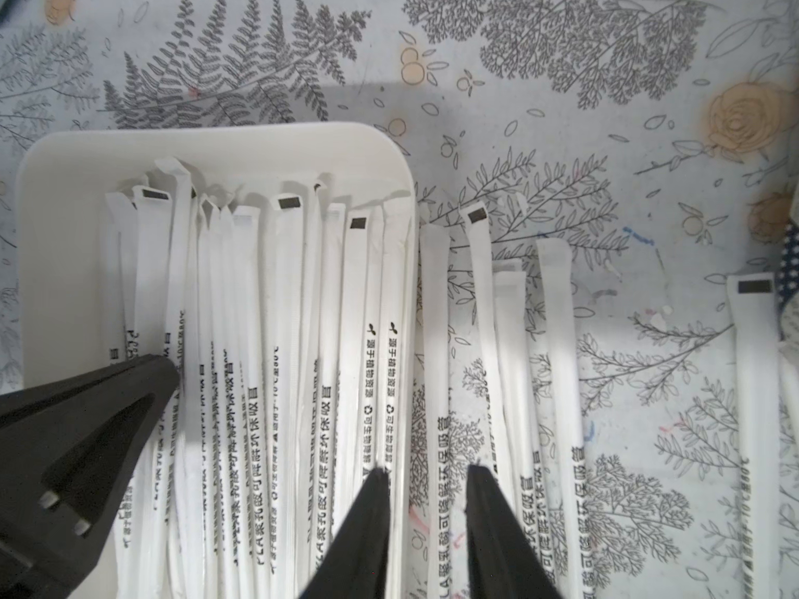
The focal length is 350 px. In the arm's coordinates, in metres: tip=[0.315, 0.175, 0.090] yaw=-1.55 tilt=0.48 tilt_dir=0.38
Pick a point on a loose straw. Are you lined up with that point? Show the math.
Loose straw: pixel (437, 352)
Going straight down, the gripper lands at: (457, 397)
Error right in the image ≈ -0.010 m
Error up in the image ≈ 0.020 m
Image right, in the arm's axes = (cos(yaw), sin(yaw)) = (cos(-1.55), sin(-1.55)) = (0.021, -1.000)
Image up, in the arm's axes = (-sin(yaw), cos(yaw)) = (1.000, 0.021)
Move = error right * image right + error up * image up = -0.010 * (0.021, -1.000) + 0.020 * (1.000, 0.021) = (0.020, 0.010) m
Target = tip + move = (0.315, 0.175) + (0.020, 0.010) = (0.335, 0.185) m
Distance to move = sqrt(0.020^2 + 0.010^2) = 0.022 m
Lined up (within 0.02 m)? 0.022 >= 0.02, so no
